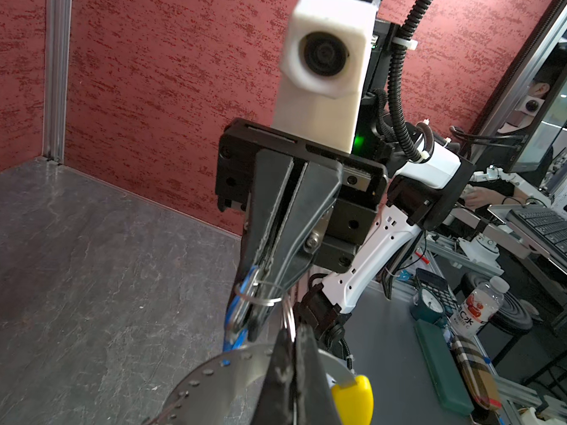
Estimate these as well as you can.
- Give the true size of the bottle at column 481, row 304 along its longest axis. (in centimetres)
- I'd guess 17.7 cm.
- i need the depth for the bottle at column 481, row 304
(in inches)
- Roughly 29.1 in from the viewpoint.
